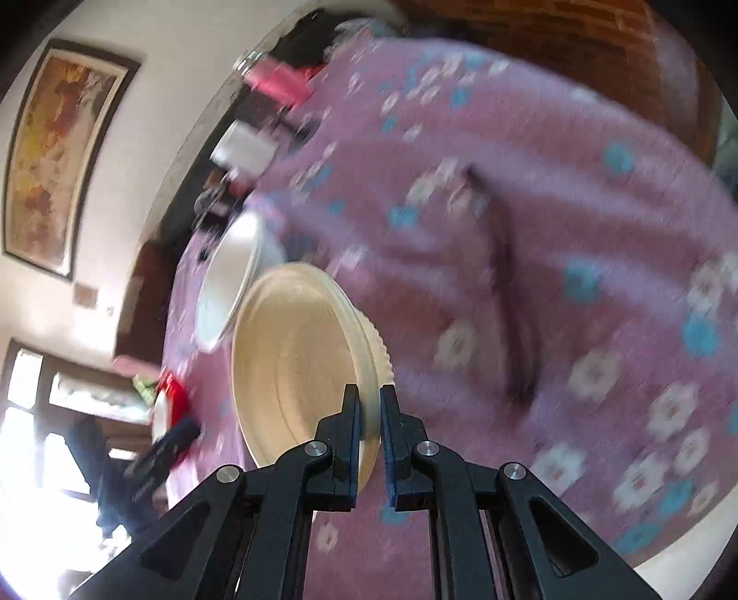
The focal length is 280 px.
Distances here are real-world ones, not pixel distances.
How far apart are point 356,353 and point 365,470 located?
53mm

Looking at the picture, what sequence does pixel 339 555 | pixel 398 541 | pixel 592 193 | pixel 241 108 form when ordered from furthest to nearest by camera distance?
pixel 241 108
pixel 339 555
pixel 398 541
pixel 592 193

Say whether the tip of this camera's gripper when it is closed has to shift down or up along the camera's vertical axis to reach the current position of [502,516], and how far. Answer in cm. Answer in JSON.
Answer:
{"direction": "down", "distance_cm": 1.7}

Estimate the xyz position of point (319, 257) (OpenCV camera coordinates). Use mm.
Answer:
(-43, -59, 265)

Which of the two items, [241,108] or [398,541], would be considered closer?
[398,541]

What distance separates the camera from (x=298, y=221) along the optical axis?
31.2 centimetres

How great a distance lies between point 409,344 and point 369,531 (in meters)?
0.133

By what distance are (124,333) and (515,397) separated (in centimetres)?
177.9

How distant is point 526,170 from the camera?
145 millimetres

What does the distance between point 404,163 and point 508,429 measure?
0.222m

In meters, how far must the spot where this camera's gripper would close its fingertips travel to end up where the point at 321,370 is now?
0.050

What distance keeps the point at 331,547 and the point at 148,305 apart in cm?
181.0

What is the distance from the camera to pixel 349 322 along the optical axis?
0.420ft

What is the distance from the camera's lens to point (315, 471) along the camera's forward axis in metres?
0.073

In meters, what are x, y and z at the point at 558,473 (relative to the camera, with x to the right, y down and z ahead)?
(0.094, 0.075, 0.097)

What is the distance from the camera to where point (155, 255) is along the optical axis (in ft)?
5.284

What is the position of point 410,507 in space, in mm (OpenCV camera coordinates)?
(13, 53, 66)

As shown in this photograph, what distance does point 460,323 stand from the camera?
0.514 ft

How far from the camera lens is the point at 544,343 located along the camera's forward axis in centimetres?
12.2

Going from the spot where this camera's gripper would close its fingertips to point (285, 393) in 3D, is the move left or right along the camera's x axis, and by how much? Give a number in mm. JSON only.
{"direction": "left", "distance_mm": 56}

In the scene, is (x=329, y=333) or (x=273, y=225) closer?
(x=329, y=333)

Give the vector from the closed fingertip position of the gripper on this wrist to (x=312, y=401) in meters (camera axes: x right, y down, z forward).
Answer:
(-0.034, 0.016, 0.043)

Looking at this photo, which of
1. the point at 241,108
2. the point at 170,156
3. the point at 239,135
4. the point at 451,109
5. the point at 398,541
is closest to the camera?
the point at 398,541

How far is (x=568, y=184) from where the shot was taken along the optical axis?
124 mm

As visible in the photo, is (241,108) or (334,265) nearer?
(334,265)

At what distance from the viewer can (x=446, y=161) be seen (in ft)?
0.629

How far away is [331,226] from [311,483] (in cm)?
23.9
